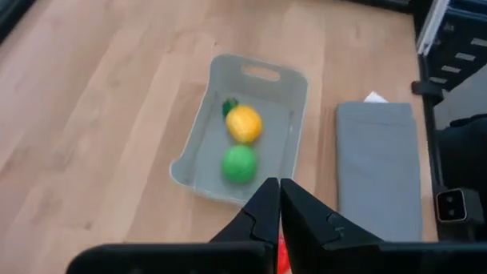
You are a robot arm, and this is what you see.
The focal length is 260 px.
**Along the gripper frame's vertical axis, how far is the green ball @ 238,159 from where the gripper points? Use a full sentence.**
The gripper's vertical error to the green ball @ 238,159, expressed in its own frame, is 73 mm down.

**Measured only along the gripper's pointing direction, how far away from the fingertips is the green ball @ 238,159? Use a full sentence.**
Ignoring sideways offset, the green ball @ 238,159 is ahead of the fingertips along the tool axis by 209 mm.

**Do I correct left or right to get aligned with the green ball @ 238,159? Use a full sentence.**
Measured against the claw, the green ball @ 238,159 lies left.

